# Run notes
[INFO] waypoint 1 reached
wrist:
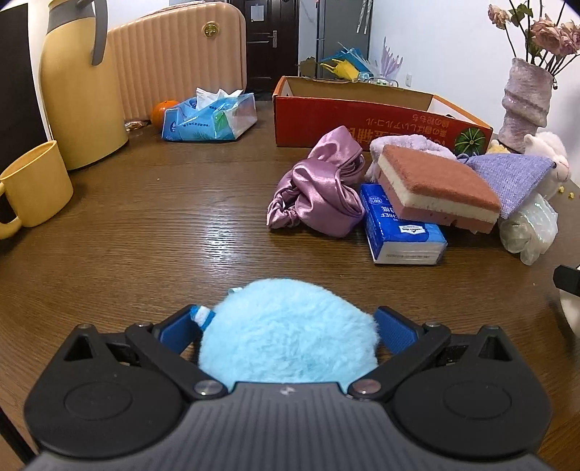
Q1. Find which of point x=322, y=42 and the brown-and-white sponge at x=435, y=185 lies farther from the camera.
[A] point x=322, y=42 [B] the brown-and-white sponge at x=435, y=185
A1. [A] point x=322, y=42

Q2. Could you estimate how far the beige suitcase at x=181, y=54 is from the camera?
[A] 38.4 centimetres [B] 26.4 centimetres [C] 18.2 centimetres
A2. [A] 38.4 centimetres

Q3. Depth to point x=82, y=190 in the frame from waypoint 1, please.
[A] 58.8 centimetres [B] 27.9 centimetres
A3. [B] 27.9 centimetres

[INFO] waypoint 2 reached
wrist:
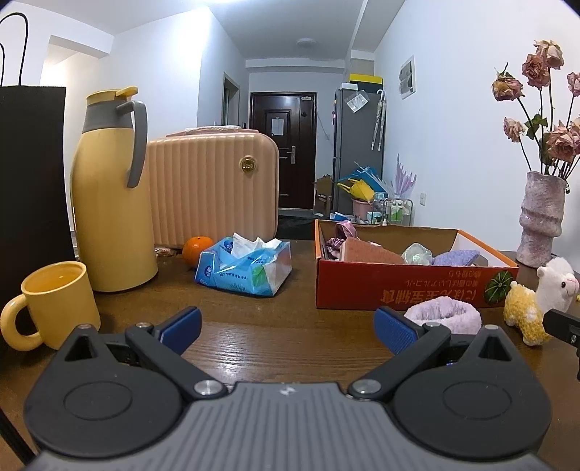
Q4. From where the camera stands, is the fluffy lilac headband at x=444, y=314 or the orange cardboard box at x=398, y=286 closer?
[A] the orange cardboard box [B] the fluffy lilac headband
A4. [B] the fluffy lilac headband

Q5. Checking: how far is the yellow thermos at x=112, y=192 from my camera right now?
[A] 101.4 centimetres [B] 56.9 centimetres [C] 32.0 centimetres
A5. [C] 32.0 centimetres

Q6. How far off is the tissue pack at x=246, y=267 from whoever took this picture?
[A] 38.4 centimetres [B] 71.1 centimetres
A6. [A] 38.4 centimetres

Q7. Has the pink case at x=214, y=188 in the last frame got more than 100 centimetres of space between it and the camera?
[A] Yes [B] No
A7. [B] No

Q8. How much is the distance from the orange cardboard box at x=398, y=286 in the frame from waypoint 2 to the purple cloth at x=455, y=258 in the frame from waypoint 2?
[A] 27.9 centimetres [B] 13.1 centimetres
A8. [B] 13.1 centimetres

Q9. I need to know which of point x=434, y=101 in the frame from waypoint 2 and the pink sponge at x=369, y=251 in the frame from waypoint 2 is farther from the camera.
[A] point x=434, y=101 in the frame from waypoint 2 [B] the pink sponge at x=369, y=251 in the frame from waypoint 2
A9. [A] point x=434, y=101 in the frame from waypoint 2

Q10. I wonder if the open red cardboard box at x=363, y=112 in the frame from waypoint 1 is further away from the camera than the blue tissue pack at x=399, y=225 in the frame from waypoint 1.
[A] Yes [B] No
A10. [A] Yes

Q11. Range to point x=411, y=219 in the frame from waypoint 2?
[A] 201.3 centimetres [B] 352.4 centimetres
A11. [A] 201.3 centimetres

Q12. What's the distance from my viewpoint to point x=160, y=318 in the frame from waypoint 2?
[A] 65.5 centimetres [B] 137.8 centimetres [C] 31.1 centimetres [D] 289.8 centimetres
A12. [C] 31.1 centimetres

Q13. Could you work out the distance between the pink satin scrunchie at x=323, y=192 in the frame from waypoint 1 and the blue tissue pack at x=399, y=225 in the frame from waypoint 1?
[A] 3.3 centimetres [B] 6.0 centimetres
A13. [B] 6.0 centimetres

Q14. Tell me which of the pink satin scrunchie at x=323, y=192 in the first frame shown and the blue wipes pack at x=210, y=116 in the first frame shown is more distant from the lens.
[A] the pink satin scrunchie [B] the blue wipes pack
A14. [B] the blue wipes pack

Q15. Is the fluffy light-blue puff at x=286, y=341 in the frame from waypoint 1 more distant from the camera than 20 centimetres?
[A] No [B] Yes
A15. [A] No

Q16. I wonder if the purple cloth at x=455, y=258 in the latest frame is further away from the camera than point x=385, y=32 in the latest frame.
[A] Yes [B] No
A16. [B] No

